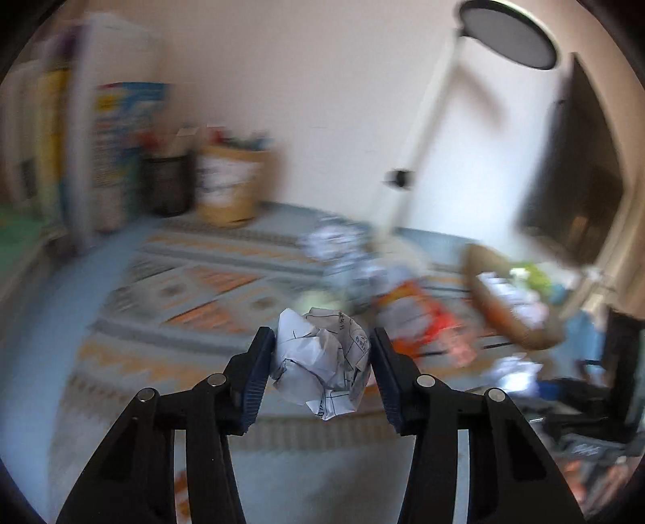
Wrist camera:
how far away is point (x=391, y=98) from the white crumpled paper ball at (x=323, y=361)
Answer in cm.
Roughly 42.8 centimetres.
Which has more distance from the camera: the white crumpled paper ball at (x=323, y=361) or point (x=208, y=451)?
That would be the white crumpled paper ball at (x=323, y=361).
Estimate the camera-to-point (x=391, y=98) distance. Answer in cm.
Around 33.9 centimetres.
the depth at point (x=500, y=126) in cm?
It's about 37.2 centimetres away.
